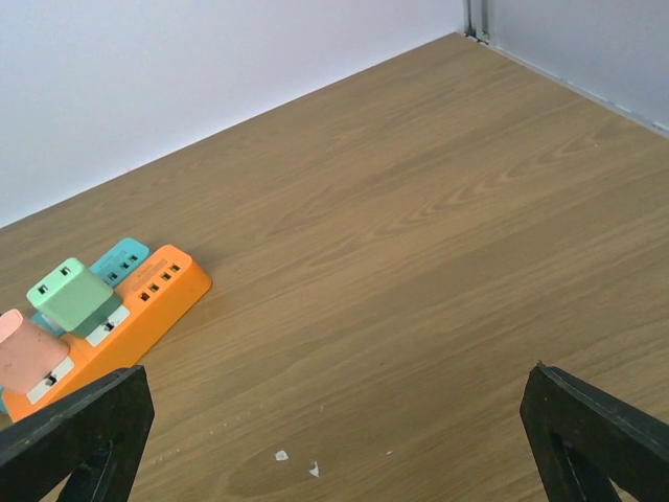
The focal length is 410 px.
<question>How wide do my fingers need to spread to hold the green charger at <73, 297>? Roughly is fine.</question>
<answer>5 centimetres</answer>
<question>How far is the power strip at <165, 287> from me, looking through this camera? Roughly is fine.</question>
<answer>31 centimetres</answer>
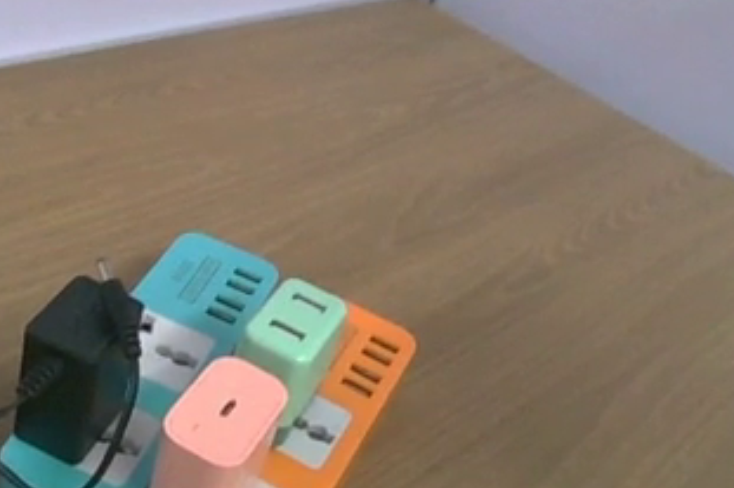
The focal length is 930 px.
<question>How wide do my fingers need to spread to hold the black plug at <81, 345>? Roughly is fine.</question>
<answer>4 centimetres</answer>
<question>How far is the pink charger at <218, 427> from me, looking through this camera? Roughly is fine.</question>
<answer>27 centimetres</answer>
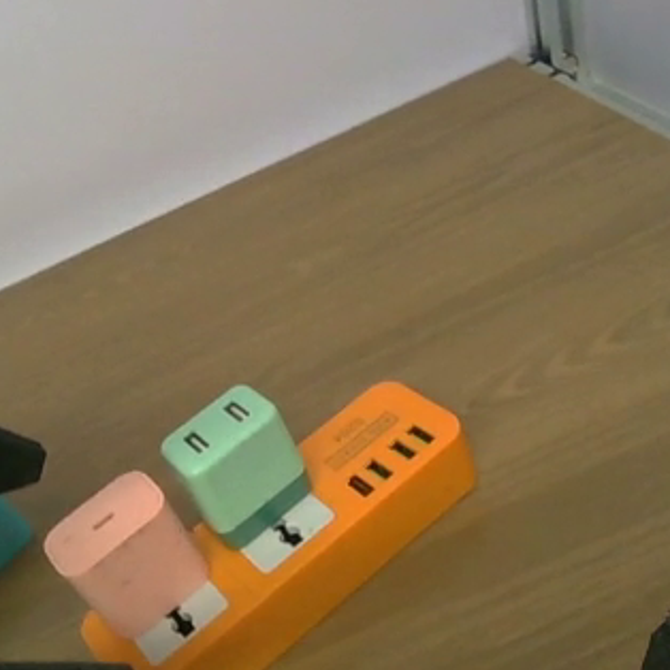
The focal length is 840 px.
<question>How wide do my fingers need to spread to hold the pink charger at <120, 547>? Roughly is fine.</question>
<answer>4 centimetres</answer>
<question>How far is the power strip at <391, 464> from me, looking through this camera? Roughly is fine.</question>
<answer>31 centimetres</answer>
